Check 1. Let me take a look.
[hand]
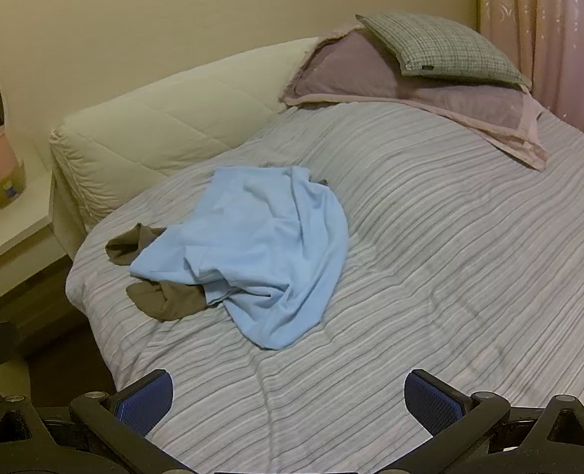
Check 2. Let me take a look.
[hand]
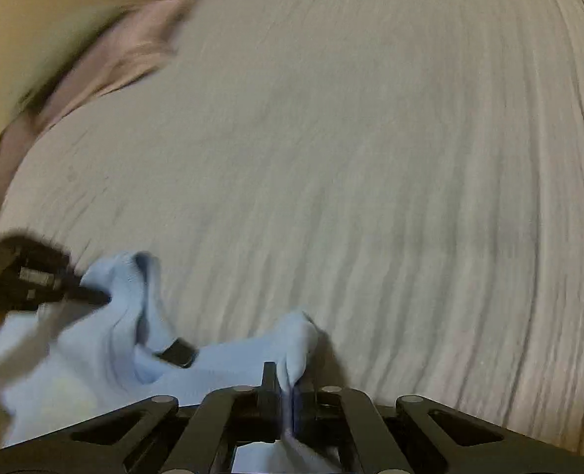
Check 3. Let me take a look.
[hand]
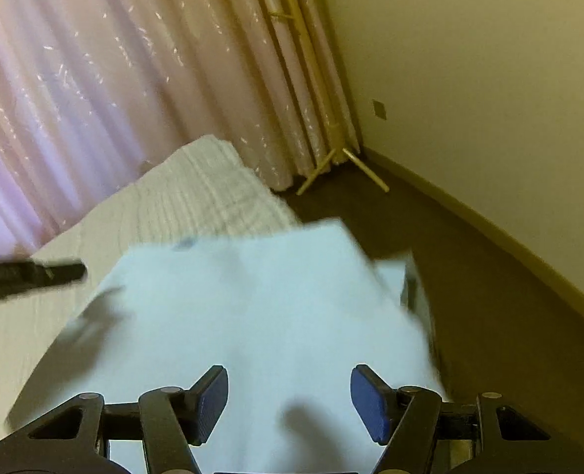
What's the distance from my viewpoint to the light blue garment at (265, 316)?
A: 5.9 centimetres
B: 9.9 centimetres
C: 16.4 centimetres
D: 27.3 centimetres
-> D
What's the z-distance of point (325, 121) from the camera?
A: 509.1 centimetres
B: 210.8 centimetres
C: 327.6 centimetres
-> B
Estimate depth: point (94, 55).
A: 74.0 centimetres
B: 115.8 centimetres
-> B
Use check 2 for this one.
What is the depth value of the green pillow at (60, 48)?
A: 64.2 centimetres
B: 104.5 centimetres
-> A
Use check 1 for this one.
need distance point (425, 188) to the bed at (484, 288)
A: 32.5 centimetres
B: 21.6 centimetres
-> B
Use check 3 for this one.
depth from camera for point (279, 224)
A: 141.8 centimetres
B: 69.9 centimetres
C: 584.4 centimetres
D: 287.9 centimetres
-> B
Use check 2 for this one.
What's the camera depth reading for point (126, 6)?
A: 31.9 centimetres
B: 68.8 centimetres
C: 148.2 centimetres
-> B
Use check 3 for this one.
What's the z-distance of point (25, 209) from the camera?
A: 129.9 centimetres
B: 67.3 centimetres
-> A
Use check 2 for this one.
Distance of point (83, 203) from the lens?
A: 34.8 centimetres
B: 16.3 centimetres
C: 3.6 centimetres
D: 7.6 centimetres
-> A
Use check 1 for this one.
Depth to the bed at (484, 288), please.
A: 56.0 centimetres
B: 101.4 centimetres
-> A
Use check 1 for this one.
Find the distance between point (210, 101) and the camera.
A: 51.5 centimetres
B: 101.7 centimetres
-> B
